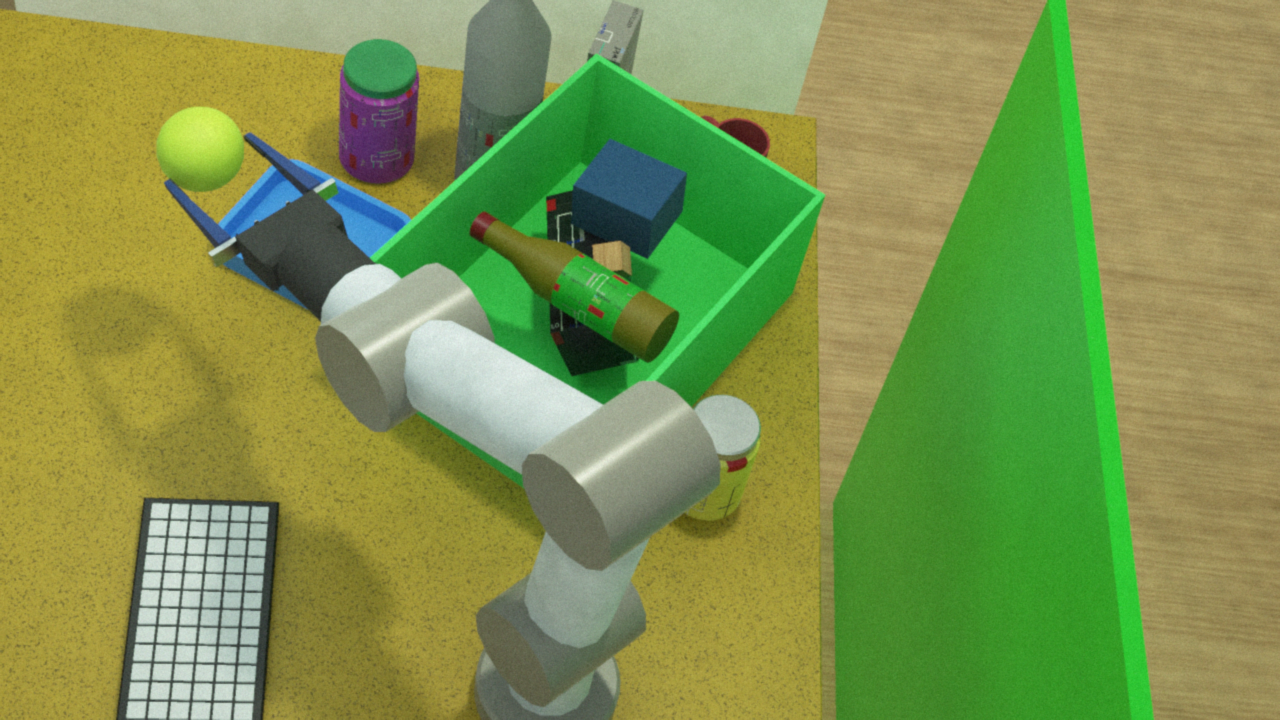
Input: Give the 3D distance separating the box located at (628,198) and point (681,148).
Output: About 0.15 m.
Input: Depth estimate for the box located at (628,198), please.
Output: About 1.94 m.
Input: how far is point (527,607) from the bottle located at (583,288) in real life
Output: About 0.38 m.
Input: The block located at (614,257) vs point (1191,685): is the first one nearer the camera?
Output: Yes.
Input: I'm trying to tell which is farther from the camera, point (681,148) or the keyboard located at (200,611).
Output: Point (681,148).
